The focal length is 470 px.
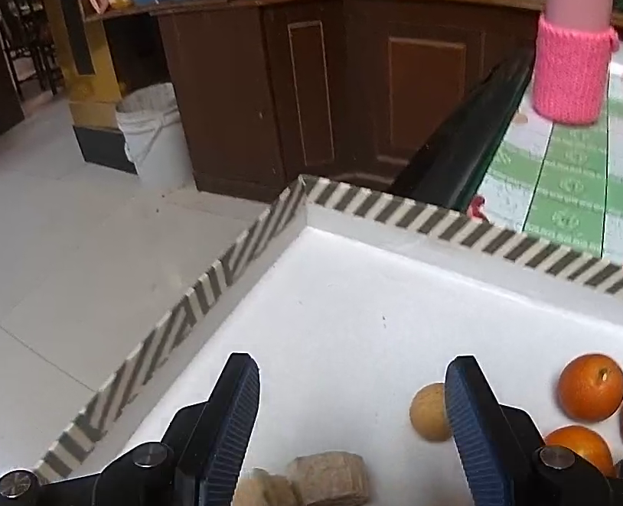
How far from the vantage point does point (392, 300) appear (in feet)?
0.805

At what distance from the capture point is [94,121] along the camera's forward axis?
6.418 ft

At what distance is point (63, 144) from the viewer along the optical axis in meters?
2.410

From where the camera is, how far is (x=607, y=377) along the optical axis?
0.550 ft

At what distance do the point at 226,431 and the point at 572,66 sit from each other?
443 mm

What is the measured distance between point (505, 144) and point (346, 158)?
1.253 metres

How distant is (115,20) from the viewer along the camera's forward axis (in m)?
1.612

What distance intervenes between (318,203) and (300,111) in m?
1.259

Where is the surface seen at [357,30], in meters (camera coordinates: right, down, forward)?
(0.126, -0.663, 1.295)

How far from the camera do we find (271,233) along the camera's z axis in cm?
25.8

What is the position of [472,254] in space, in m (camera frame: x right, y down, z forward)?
(0.087, 0.001, 0.246)

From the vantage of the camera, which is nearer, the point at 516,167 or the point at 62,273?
the point at 516,167

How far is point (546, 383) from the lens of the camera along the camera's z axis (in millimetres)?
198

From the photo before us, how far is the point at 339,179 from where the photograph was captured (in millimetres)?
1655

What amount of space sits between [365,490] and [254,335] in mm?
101

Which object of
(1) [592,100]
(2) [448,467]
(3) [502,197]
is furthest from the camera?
(1) [592,100]

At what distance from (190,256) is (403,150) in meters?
0.776

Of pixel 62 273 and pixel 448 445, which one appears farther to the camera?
pixel 62 273

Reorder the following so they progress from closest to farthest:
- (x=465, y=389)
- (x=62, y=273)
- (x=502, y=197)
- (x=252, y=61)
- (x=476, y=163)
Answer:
1. (x=465, y=389)
2. (x=502, y=197)
3. (x=476, y=163)
4. (x=252, y=61)
5. (x=62, y=273)

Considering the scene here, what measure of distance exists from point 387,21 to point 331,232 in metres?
1.167

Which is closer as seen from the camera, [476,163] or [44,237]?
[476,163]

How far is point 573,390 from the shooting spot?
173mm

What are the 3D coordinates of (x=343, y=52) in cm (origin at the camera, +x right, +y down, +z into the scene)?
(9.0, -62.0, 136.4)
